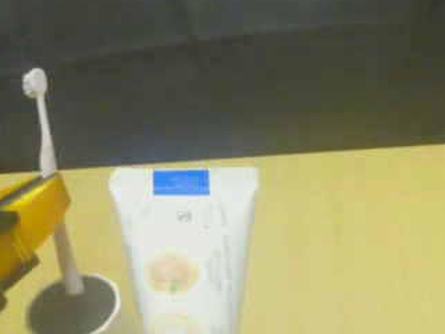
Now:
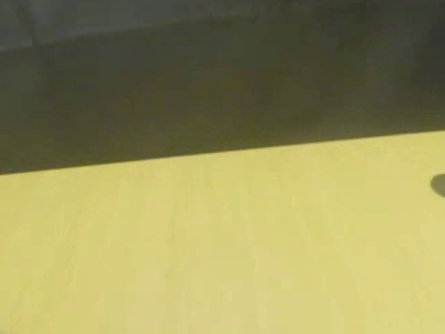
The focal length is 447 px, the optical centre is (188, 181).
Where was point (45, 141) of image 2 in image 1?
[195, 133]
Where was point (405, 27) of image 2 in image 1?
out of view
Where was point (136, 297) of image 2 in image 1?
[313, 283]
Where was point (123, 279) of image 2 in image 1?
[297, 266]
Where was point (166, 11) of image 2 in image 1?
[321, 15]
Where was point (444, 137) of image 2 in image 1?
out of view
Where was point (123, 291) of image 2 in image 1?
[299, 277]
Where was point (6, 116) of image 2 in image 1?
[157, 108]
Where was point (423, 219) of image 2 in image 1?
out of view
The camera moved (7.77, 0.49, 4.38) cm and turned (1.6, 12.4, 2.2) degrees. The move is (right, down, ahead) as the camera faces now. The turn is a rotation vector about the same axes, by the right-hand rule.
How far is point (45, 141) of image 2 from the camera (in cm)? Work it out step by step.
In image 1: (195, 133)
Lens distortion: too large to triangulate
Estimated depth ≈ 68.8 cm
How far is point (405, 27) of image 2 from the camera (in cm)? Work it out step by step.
In image 1: out of view, so can't triangulate
Estimated depth ≈ 53.1 cm
